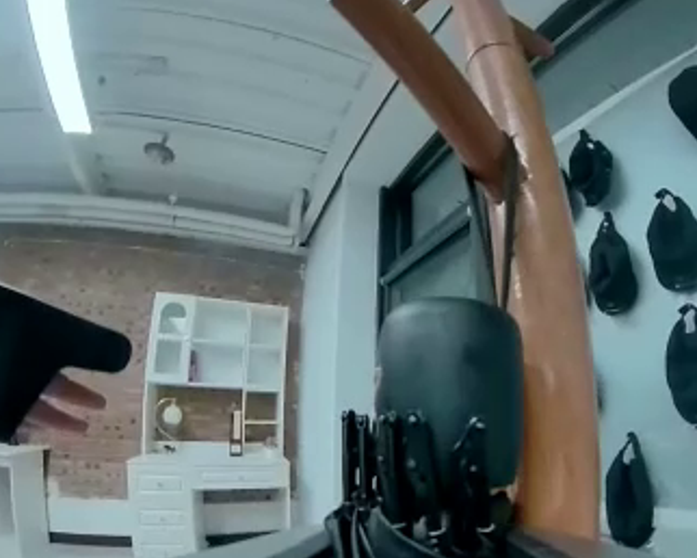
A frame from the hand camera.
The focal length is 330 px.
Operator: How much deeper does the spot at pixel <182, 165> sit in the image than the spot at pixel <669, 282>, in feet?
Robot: 7 feet
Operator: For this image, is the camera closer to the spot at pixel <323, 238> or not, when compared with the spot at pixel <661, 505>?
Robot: No
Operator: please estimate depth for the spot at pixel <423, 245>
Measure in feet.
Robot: 5 feet
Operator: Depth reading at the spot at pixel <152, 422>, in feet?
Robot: 7 feet
